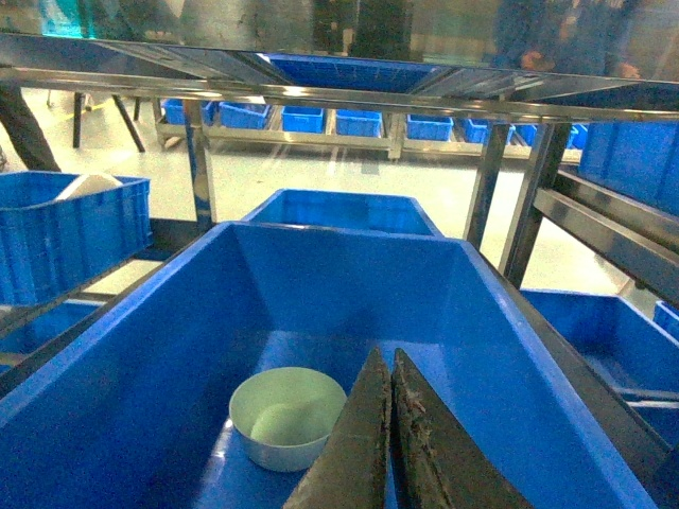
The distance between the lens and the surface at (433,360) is 24in.
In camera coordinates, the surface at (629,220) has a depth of 27in.
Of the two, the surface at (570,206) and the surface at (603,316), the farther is the surface at (603,316).
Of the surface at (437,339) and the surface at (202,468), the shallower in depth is the surface at (202,468).
